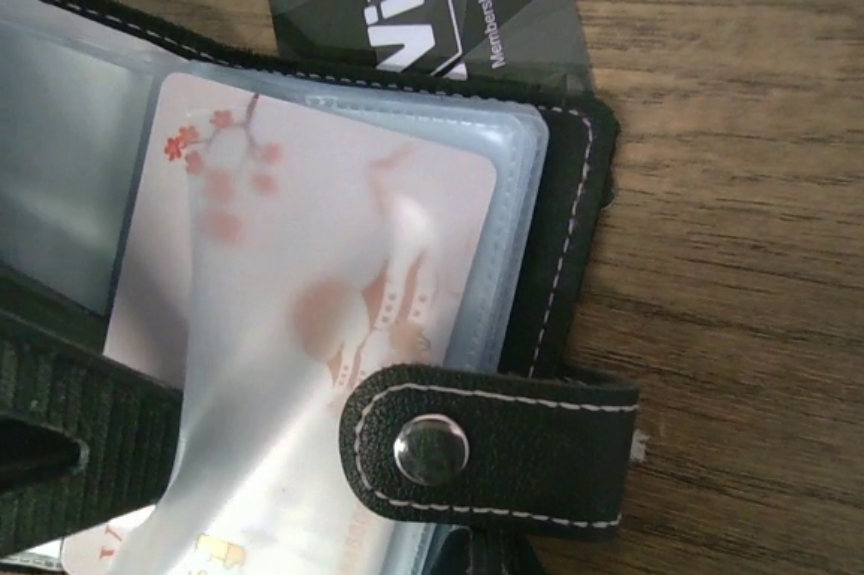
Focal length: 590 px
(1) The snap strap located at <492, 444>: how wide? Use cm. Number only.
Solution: 2.1
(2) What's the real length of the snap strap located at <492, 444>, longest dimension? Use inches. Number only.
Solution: 1.5
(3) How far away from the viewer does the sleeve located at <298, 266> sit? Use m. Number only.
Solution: 0.093
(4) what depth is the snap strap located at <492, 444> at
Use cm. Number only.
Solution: 7.6
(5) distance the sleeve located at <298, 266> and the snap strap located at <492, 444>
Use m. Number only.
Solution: 0.043
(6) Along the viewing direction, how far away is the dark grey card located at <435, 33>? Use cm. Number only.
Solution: 10.1
